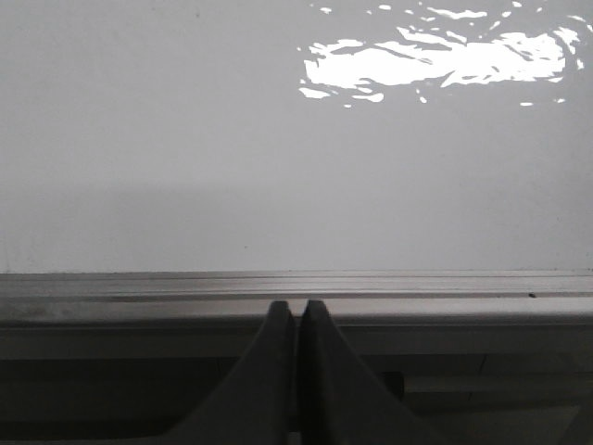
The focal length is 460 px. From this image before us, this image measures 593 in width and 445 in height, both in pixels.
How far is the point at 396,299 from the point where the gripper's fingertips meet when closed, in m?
0.082

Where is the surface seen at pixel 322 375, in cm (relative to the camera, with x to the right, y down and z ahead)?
(0.4, 3.0, 7.9)

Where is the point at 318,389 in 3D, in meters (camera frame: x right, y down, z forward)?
(0.004, 0.031, 0.077)

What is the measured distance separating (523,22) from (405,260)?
122 mm

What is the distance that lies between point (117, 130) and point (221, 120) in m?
0.046

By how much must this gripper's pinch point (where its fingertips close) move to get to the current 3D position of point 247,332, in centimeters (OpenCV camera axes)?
(-1.9, 1.9, 6.9)

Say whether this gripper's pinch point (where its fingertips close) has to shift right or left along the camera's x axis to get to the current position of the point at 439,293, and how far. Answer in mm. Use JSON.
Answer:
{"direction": "right", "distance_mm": 59}

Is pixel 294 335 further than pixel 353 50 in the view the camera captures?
No

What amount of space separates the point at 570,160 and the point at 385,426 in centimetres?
17.9

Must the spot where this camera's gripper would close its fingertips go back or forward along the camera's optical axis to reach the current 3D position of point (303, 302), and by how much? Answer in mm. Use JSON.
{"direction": "forward", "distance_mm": 67}

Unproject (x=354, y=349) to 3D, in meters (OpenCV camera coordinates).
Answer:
(0.024, 0.060, 0.191)

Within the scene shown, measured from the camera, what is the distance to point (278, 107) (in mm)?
203

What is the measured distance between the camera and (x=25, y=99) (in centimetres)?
20.2

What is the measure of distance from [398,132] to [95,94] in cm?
13.5

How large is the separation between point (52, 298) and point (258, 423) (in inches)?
5.98

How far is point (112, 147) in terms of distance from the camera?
0.200 meters

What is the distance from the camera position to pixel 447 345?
0.628ft

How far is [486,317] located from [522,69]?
11.1 cm

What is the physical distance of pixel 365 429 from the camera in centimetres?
6.4

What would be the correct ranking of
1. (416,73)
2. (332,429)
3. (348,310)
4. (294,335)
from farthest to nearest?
1. (416,73)
2. (348,310)
3. (294,335)
4. (332,429)

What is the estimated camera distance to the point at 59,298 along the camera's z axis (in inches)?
7.30

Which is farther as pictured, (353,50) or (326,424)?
(353,50)

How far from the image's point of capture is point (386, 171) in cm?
19.9

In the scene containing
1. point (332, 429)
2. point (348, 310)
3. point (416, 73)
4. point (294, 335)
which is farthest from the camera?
point (416, 73)

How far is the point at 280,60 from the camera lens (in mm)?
207

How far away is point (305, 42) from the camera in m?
0.208

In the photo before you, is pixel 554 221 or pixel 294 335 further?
pixel 554 221
